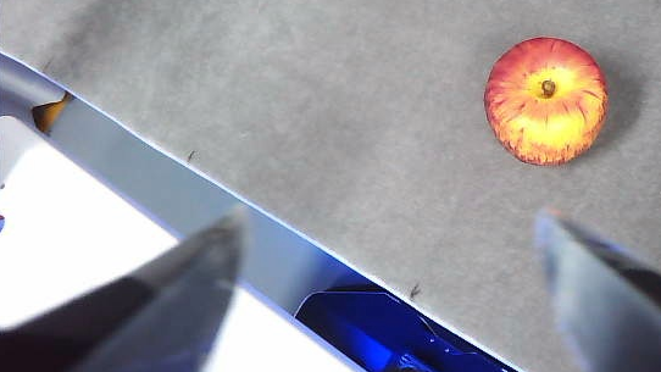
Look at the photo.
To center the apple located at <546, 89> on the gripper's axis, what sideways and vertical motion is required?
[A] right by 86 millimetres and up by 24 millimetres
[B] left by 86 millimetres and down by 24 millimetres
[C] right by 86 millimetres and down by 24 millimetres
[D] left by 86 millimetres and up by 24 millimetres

C

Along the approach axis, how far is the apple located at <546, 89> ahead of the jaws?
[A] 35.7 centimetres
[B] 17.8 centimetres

B

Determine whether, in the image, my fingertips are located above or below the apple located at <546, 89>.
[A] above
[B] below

B

